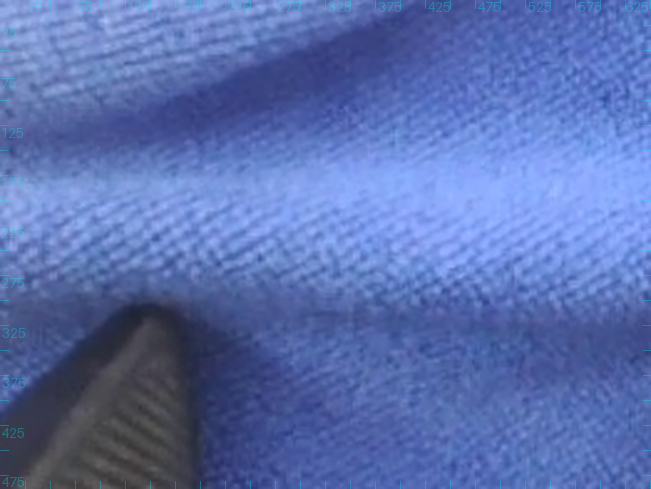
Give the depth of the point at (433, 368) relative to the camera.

12.4 cm

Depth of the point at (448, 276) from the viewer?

11.5 cm

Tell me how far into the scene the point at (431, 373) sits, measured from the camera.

12.5 cm

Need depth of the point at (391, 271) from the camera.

11.6 cm

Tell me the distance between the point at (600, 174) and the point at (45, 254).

5.3 cm

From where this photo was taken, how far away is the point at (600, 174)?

11.9 cm

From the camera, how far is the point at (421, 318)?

12.0 cm

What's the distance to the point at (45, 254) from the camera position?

11.9 cm

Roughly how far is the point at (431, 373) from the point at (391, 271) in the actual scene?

1.4 cm

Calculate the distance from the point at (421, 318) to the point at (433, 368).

0.7 cm

